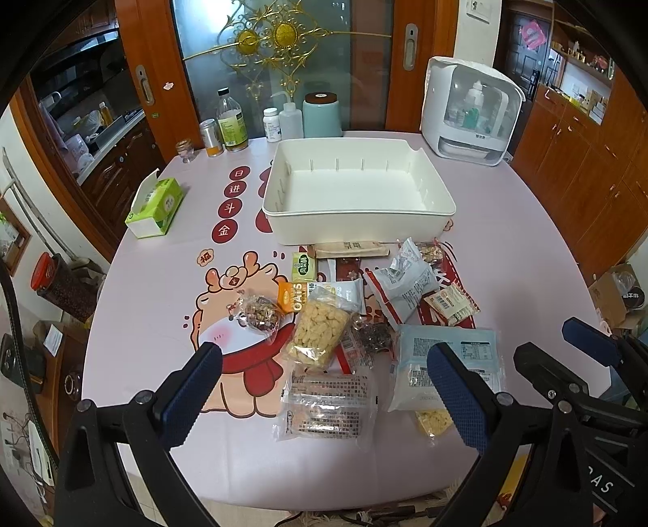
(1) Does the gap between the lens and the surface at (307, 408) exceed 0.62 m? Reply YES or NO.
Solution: NO
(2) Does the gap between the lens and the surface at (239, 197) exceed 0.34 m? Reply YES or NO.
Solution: YES
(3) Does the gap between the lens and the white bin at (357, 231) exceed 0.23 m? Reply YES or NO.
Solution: YES
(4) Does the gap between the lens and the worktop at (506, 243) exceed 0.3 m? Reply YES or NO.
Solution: YES
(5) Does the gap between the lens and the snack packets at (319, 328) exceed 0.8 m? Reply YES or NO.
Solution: NO
